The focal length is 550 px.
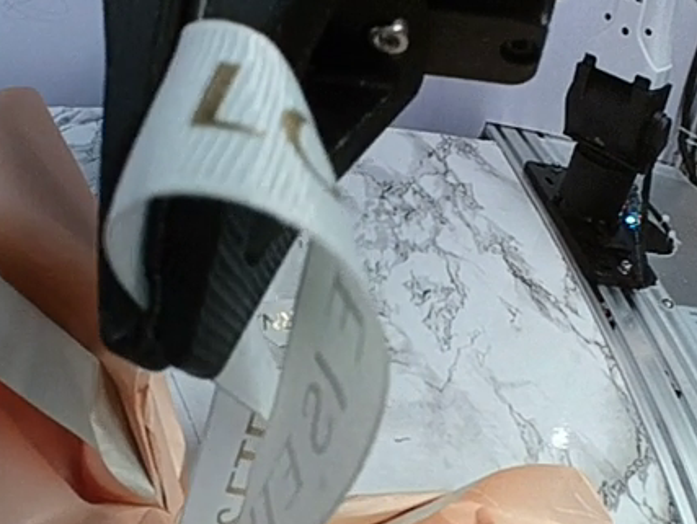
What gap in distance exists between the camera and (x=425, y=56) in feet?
0.316

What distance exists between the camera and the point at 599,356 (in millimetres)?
330

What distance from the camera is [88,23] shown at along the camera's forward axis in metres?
0.569

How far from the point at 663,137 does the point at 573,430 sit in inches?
10.14

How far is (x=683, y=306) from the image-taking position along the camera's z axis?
397 mm

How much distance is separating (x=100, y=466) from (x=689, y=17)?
76.4 cm

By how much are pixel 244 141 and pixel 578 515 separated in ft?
0.696

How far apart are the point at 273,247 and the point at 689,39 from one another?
29.26 inches

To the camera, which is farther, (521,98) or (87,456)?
(521,98)

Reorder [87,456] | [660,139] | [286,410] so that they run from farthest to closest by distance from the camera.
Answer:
1. [660,139]
2. [87,456]
3. [286,410]

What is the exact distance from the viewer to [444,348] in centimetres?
31.9

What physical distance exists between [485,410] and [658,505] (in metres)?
0.111

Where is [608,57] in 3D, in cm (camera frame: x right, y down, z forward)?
(20.3, -15.7, 37.7)

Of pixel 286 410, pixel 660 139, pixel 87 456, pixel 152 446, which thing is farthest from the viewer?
pixel 660 139

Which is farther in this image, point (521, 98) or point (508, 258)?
point (521, 98)

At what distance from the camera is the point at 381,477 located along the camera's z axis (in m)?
0.242

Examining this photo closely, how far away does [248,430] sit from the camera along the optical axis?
9.0 cm

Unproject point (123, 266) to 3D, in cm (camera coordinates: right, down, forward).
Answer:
(-2.2, 0.0, 5.2)

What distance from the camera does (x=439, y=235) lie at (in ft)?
1.377

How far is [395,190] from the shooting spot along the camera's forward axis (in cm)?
47.2

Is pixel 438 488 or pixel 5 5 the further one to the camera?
pixel 5 5

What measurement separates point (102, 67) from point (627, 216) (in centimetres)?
60.3

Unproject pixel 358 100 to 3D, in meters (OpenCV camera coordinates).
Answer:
(0.002, -0.028, 0.092)
